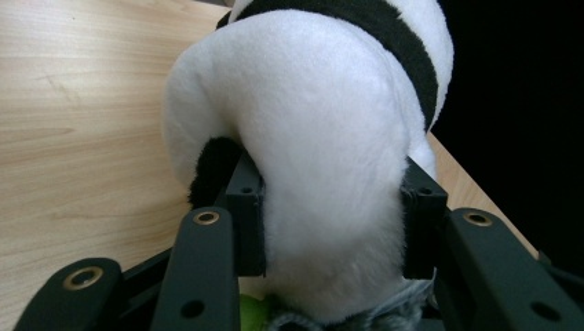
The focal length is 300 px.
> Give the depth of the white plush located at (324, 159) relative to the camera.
about 7.9 cm
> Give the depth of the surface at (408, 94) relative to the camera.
about 10.2 cm
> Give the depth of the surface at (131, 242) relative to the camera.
about 16.9 cm
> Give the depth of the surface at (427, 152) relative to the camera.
about 10.4 cm
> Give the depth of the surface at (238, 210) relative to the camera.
about 7.7 cm
